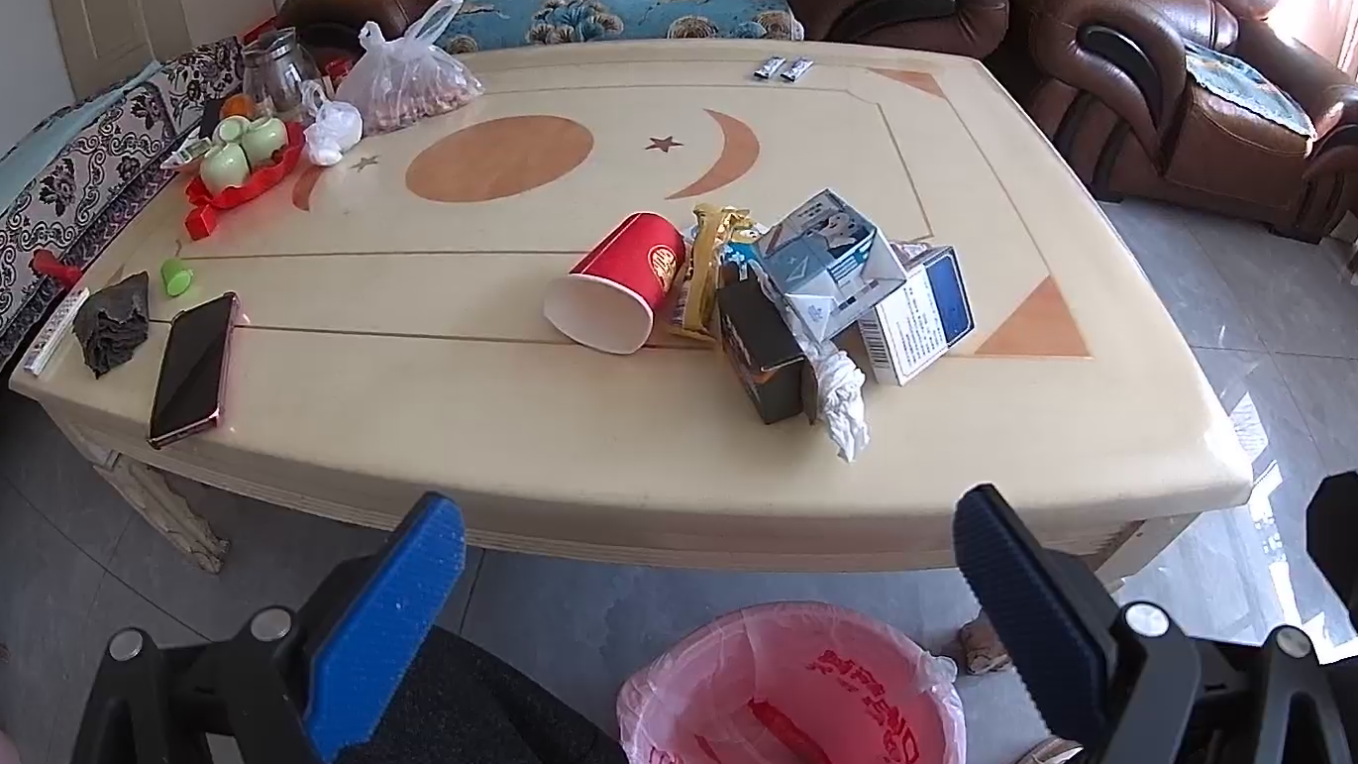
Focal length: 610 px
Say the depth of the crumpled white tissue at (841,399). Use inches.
13

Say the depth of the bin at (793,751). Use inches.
22

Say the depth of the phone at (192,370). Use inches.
14

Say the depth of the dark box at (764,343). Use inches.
13

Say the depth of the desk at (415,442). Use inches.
14

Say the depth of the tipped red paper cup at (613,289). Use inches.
14

